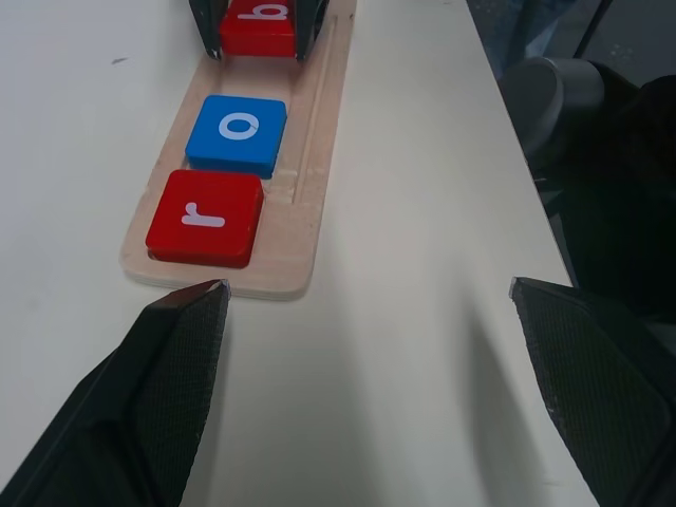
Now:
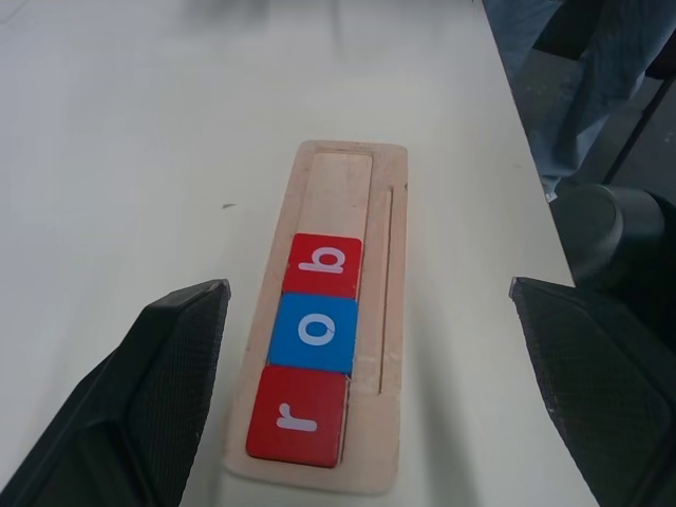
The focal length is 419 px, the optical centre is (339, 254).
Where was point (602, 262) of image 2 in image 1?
[544, 137]
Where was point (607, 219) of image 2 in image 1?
[549, 90]
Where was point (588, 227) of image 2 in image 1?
[531, 103]
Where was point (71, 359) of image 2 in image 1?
out of view
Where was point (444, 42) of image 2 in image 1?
out of view
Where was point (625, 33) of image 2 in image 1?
out of view
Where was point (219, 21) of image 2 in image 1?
out of view
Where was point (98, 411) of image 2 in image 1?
on the gripper
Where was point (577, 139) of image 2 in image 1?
[526, 44]
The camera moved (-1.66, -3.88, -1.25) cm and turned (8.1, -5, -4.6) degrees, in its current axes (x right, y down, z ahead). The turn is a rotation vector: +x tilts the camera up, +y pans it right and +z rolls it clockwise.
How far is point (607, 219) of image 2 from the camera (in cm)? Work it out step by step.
In image 1: (549, 90)
Lens distortion: small
Corrected for the turn = (549, 90) rotated by (-8.1, 5, 4.6) degrees = (597, 167)
Disparity in y = 167 - 219 = -52 px
Pixels from centre = 167 - 254 = -87 px
Depth = (focal length * move down - pixels from centre * move ahead) / disparity = (419 * (-3.88) - (-87) * (-1.25)) / (-52) = (-1625.72 - 108.75) / (-52) = -1734.47 / (-52) = 33.4 cm
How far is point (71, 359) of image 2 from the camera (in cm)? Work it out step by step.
In image 1: out of view, so can't triangulate
Depth: about 16.1 cm
